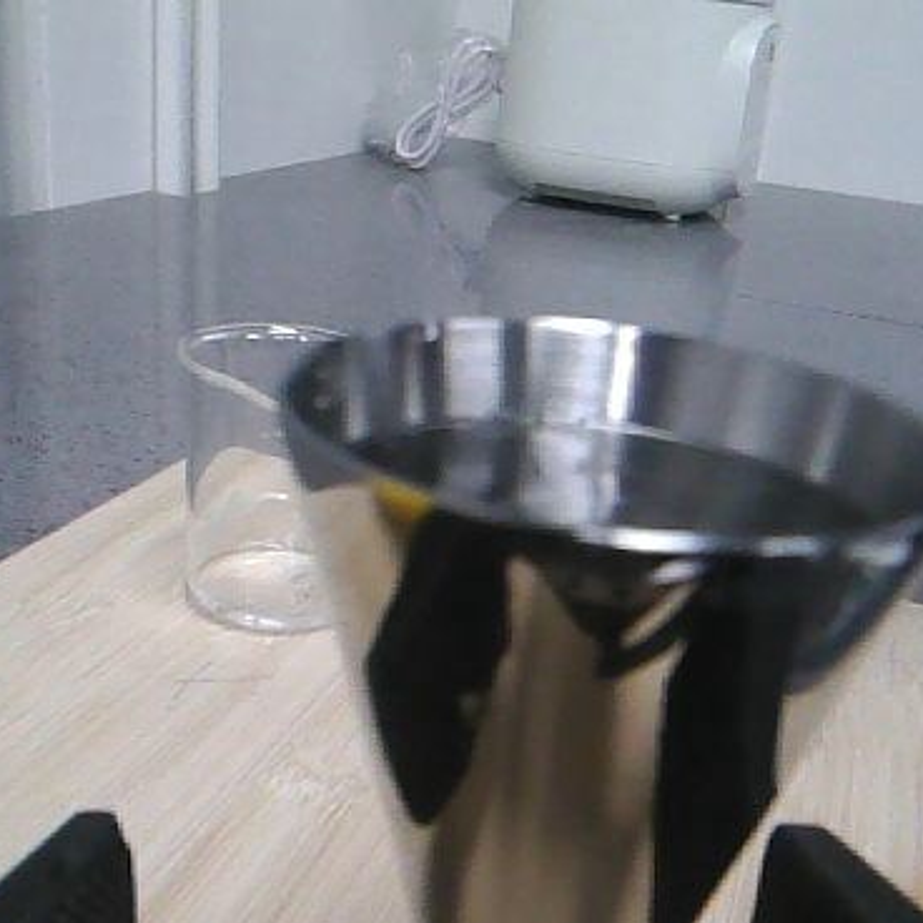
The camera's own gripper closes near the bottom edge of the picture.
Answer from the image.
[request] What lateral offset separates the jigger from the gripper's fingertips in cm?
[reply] Right: 0.9 cm.
